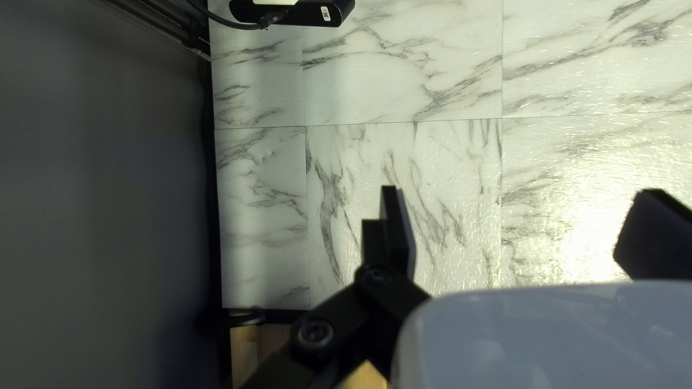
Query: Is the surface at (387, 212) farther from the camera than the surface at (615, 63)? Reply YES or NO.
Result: NO
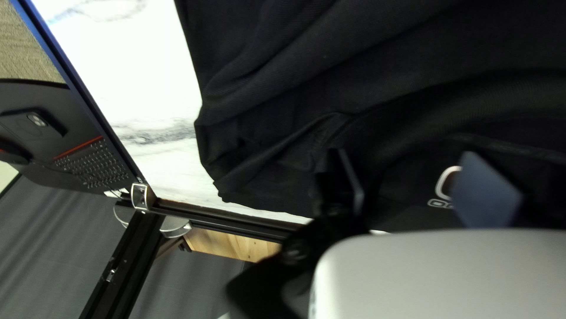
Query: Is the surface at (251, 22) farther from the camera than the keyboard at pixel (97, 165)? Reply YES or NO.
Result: NO
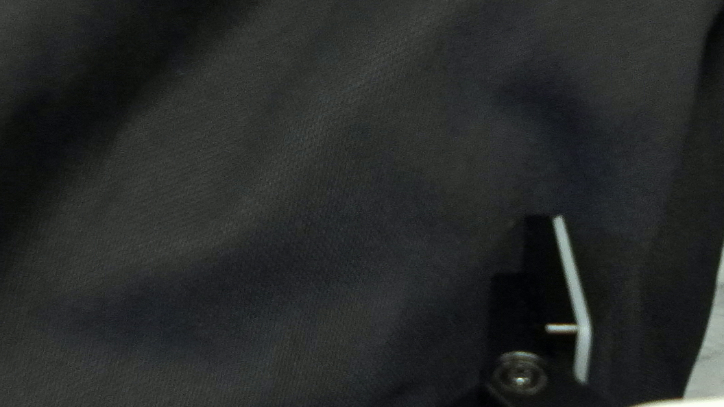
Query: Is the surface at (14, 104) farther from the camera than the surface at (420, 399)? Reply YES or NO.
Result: NO
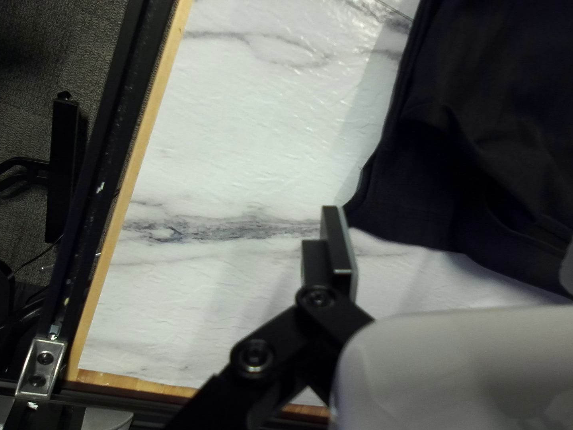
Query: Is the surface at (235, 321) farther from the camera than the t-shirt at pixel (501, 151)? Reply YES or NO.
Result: YES
